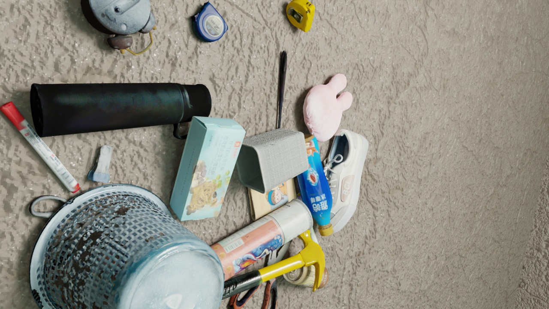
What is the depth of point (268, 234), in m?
0.73
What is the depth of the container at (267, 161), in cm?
74.3
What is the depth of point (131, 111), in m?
0.54
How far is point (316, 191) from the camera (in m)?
0.80
